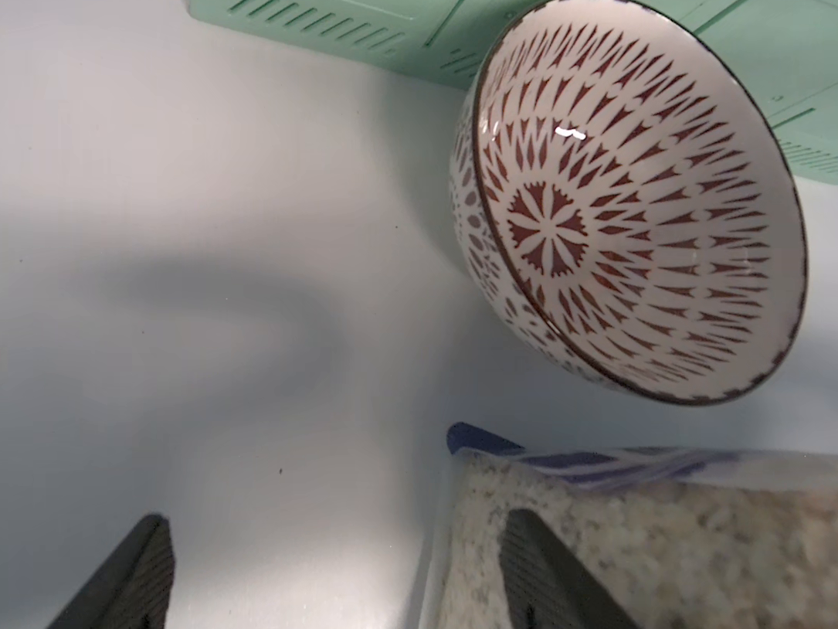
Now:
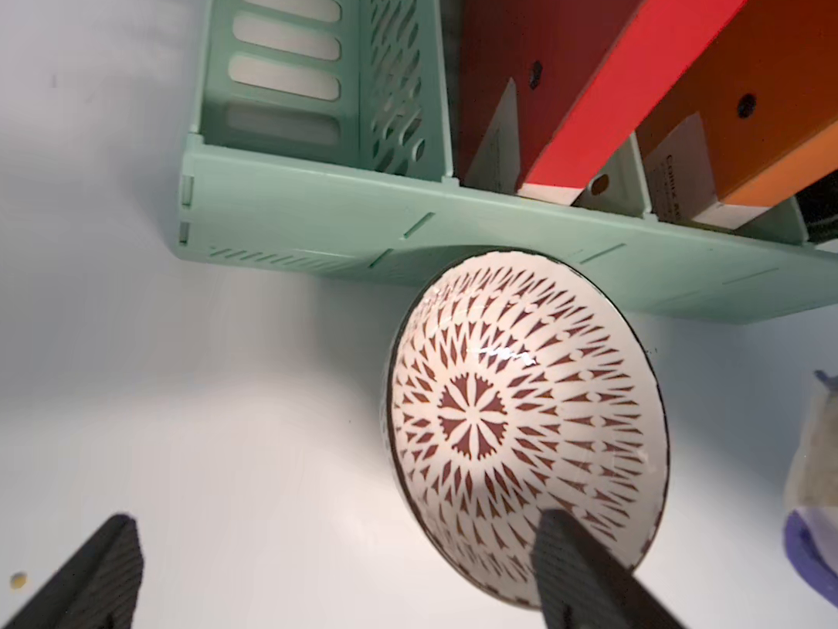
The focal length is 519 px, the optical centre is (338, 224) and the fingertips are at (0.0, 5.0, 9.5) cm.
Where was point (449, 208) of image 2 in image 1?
out of view
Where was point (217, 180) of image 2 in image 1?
out of view
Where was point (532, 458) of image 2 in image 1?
[616, 284]
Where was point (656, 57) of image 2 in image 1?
out of view
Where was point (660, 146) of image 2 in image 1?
out of view
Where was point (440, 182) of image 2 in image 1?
out of view
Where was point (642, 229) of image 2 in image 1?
out of view
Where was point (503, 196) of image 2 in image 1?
out of view
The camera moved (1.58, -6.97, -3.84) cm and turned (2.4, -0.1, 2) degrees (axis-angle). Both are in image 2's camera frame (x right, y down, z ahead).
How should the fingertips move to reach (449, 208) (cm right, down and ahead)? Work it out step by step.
Match in image 1: out of view, so can't triangulate
Depth ≈ 16.9 cm
Right of the camera = (x - centre x) · depth / focal length = (449 - 338) · 16.9 / 519 = 3.6 cm
Down from the camera = (y - centre y) · depth / focal length = (208 - 224) · 16.9 / 519 = -0.5 cm
Offset = (right, down, depth) - fingertips = (3.6, -0.5, 16.9) - (0.0, 5.0, 9.5) = (3.6, -5.5, 7.4) cm
Would the fingertips close on that exact spot? no
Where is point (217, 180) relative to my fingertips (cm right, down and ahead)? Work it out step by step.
Match in image 1: out of view, so can't triangulate
Depth ≈ 15.5 cm
Right of the camera = (x - centre x) · depth / focal length = (217 - 338) · 15.5 / 519 = -3.6 cm
Down from the camera = (y - centre y) · depth / focal length = (180 - 224) · 15.5 / 519 = -1.3 cm
Offset = (right, down, depth) - fingertips = (-3.6, -1.3, 15.5) - (0.0, 5.0, 9.5) = (-3.6, -6.3, 6.0) cm
Would the fingertips close on that exact spot? no
